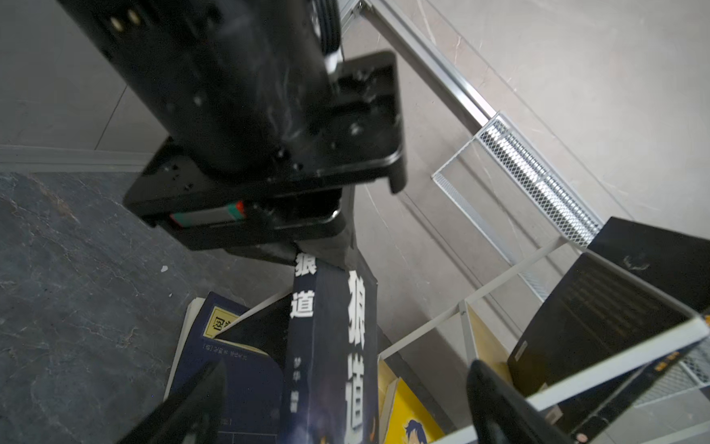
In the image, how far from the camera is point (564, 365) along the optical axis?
0.267m

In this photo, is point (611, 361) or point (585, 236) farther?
point (585, 236)

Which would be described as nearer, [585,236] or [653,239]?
[653,239]

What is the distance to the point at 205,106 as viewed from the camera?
65 mm

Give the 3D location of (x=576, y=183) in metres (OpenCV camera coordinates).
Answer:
(0.386, -0.064, 0.487)

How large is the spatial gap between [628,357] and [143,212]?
294mm

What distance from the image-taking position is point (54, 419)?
0.190 m

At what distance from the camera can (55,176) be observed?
0.290 meters

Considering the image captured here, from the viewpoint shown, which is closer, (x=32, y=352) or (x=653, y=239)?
(x=32, y=352)

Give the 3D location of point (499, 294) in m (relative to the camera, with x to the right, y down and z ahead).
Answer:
(0.285, 0.136, 0.553)

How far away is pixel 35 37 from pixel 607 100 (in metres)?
0.766

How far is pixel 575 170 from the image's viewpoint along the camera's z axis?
0.485 meters

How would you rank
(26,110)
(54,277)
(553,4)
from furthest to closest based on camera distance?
(553,4) → (26,110) → (54,277)

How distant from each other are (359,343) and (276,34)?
6.00 inches

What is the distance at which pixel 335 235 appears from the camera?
9.3 centimetres

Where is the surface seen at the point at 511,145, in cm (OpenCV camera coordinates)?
(27.1, -12.5, 48.1)

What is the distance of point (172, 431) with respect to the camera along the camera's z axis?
0.206ft

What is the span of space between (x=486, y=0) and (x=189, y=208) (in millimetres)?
607

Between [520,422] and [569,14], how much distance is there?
2.008ft

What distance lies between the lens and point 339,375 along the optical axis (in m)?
0.130

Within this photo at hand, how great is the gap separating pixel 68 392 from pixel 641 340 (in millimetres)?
443

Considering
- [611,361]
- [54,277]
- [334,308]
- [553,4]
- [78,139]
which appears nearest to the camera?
[334,308]

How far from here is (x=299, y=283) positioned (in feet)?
0.390
